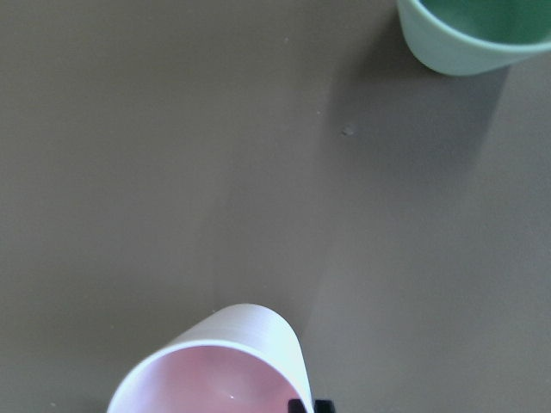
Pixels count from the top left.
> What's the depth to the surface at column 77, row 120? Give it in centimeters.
24.4 cm
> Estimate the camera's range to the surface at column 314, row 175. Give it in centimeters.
21.6 cm
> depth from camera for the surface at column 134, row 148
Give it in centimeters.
23.8 cm
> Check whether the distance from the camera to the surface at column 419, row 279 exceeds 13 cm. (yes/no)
yes
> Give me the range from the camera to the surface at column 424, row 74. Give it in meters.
0.198 m
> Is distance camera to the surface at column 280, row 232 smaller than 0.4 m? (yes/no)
yes
